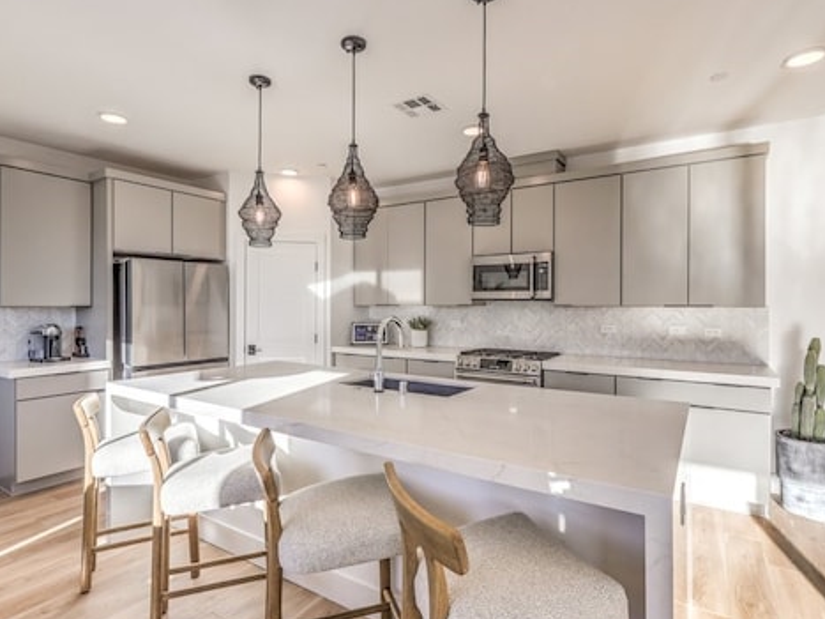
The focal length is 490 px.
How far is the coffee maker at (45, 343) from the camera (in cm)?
384.2
